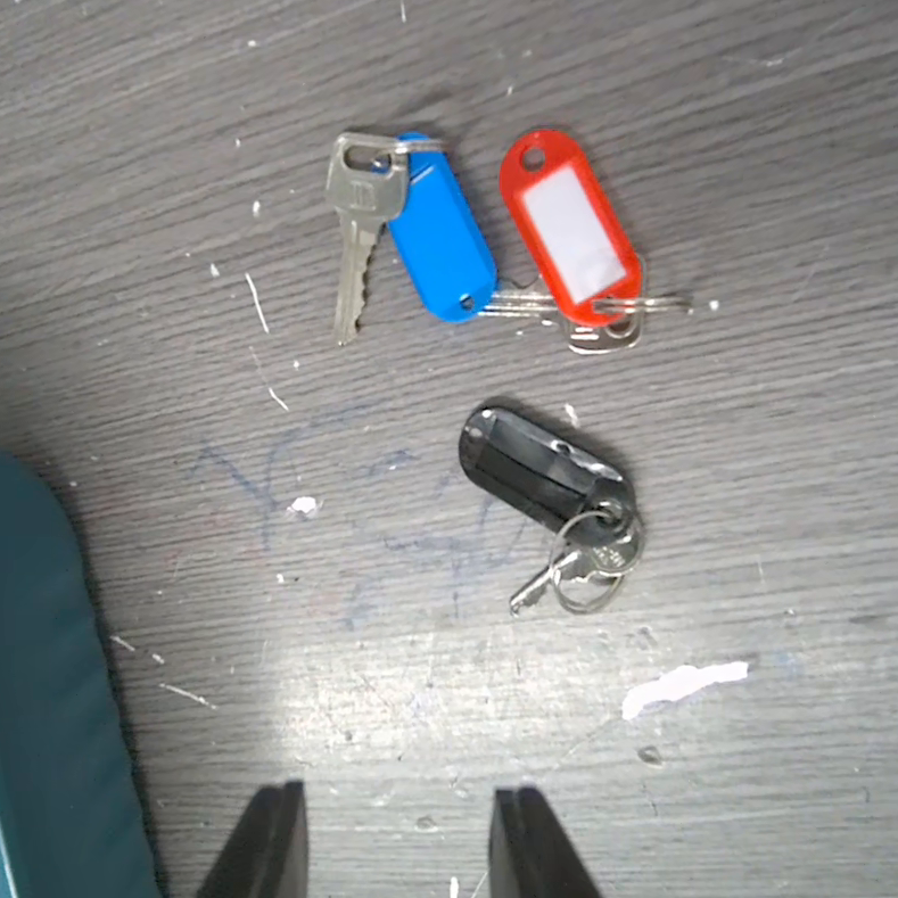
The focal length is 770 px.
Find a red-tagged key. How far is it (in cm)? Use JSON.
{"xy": [546, 179], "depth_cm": 19.1}
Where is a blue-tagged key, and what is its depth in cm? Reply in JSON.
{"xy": [441, 241], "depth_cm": 19.7}
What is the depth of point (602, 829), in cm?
21.2
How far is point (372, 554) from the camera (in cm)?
22.3
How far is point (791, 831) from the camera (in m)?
0.197
